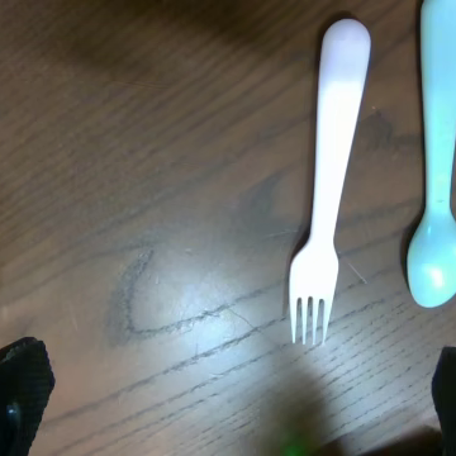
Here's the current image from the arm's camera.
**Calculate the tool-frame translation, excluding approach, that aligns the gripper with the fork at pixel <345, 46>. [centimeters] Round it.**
right 5 centimeters; up 7 centimeters

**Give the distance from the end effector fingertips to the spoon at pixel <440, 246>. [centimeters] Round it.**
16 centimeters

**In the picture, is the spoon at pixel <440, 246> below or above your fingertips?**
above

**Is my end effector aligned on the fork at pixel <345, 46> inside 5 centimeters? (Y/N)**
N

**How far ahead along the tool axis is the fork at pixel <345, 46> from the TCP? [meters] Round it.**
0.13 meters

